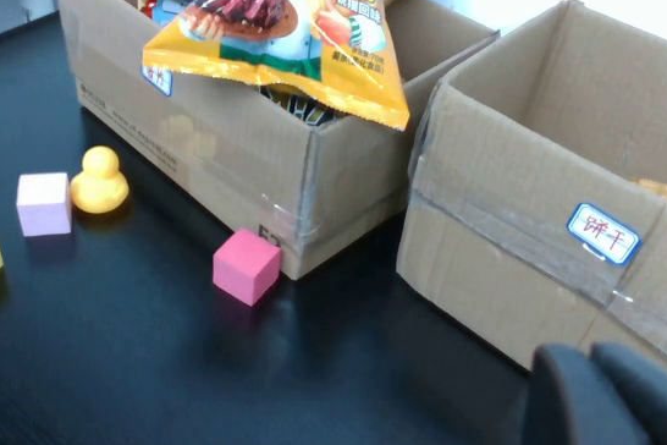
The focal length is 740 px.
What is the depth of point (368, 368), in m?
0.53
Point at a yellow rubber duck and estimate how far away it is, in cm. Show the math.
Pixel: (99, 188)
Opposite edges: (88, 211), (115, 154)
Apparent size = √((115 − 88)² + (211 − 154)²) = 63 px
Physical size ≈ 5.2 cm
Distance = focal length × physical size ÷ apparent size = 740 × 5.2 ÷ 63 = 61.1 cm
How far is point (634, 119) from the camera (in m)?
0.56
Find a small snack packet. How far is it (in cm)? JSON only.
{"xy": [292, 17], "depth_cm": 45.9}
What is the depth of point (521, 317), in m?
0.51
